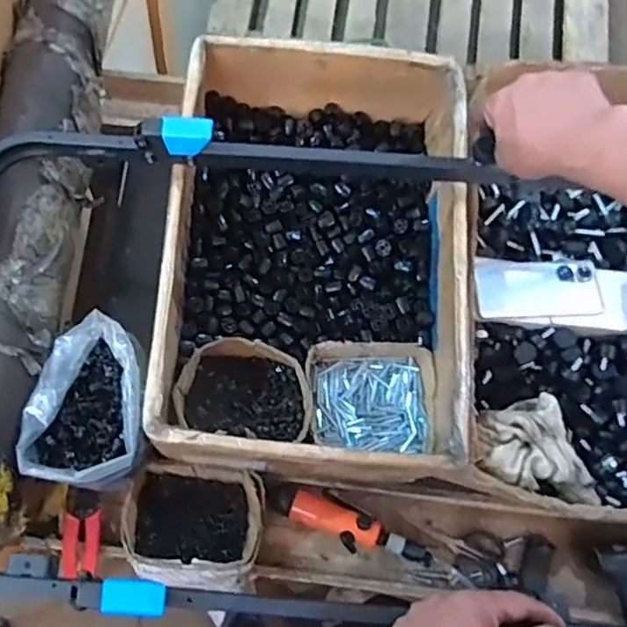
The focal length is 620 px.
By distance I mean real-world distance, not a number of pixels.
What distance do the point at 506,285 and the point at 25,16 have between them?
702 mm

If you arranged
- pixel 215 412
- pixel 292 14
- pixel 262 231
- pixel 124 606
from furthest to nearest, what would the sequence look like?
pixel 292 14, pixel 262 231, pixel 215 412, pixel 124 606

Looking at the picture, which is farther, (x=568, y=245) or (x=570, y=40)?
(x=570, y=40)

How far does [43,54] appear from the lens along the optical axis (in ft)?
2.50

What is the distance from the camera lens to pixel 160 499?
762 mm

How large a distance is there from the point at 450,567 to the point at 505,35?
5.099 ft

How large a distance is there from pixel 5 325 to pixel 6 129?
247 millimetres

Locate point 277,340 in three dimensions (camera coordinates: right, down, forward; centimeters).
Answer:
(-5.0, 3.7, 81.0)

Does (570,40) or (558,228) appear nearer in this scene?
(558,228)

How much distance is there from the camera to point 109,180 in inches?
39.51

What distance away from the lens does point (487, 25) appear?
190.4cm

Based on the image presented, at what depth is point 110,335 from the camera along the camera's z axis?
67.8 cm

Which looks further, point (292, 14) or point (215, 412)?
point (292, 14)

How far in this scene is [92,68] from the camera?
0.80 metres

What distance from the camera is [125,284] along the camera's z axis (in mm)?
990

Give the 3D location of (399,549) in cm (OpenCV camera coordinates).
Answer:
(10.7, 30.3, 79.1)

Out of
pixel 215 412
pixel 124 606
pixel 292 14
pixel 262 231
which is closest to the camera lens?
pixel 124 606

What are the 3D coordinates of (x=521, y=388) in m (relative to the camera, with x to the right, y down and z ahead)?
(0.263, 0.101, 0.837)

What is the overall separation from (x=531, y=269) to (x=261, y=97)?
434 millimetres

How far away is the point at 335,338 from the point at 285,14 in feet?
4.35

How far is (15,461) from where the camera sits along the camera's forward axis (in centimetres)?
62.5

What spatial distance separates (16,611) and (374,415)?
103.3 cm

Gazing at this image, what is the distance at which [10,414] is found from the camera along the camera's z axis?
2.061 ft
